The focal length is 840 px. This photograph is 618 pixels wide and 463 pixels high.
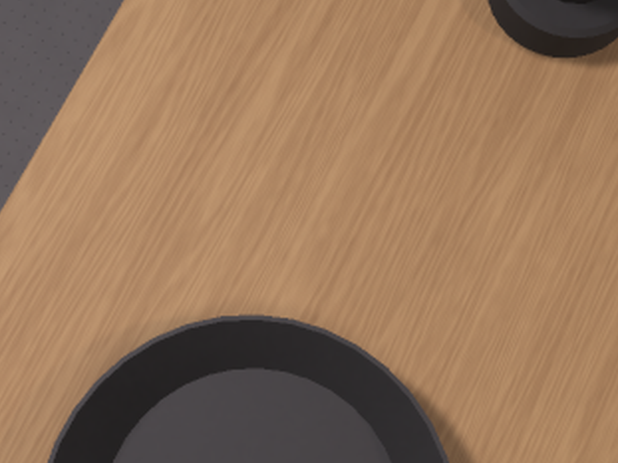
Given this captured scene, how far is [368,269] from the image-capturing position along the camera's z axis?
54.8 cm

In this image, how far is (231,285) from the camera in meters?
0.545

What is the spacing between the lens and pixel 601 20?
558 millimetres

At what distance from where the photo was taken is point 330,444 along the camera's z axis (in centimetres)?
51.3

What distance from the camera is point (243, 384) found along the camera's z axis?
0.523 metres

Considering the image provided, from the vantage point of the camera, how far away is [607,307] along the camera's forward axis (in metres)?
0.541
